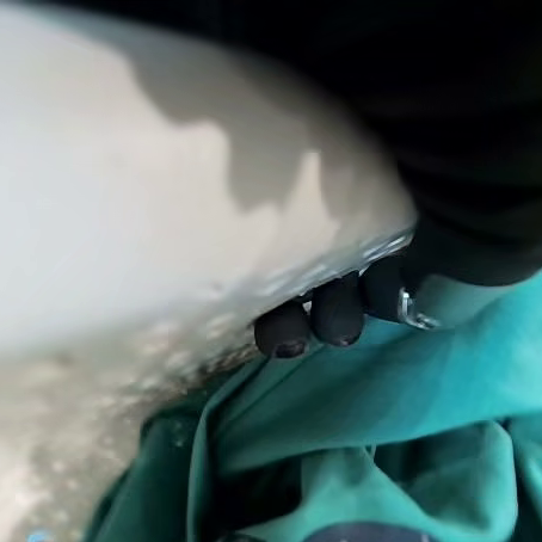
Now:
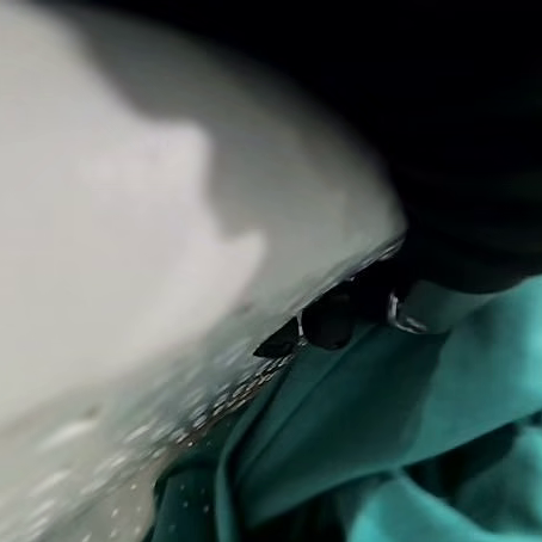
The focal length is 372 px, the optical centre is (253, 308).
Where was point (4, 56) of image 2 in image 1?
out of view
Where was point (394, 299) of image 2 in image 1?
on the gripper
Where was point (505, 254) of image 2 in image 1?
on the gripper
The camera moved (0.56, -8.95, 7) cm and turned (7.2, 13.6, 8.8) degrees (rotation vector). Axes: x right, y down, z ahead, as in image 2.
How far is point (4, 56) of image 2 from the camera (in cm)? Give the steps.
In image 1: out of view, so can't triangulate
Depth ≈ 3.7 cm
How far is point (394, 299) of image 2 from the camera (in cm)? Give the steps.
In image 1: it moves with the camera, so can't triangulate
Depth ≈ 9.4 cm
